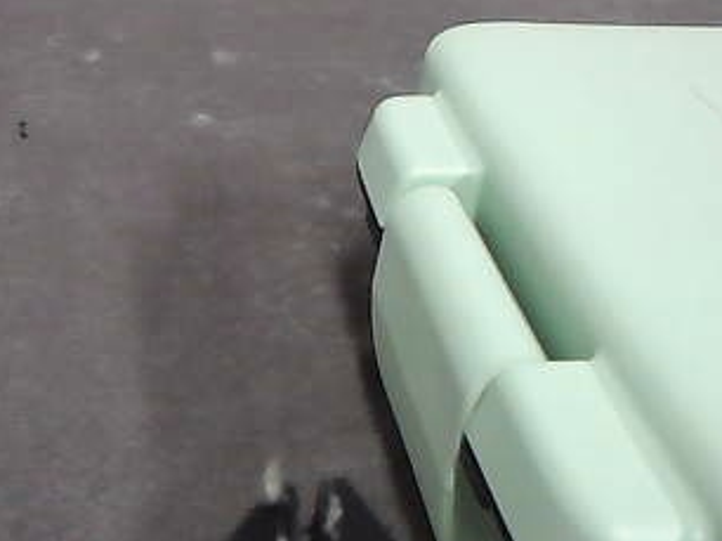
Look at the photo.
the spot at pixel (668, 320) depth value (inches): 8.5
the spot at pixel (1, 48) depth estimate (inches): 19.8
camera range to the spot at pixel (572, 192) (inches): 10.1
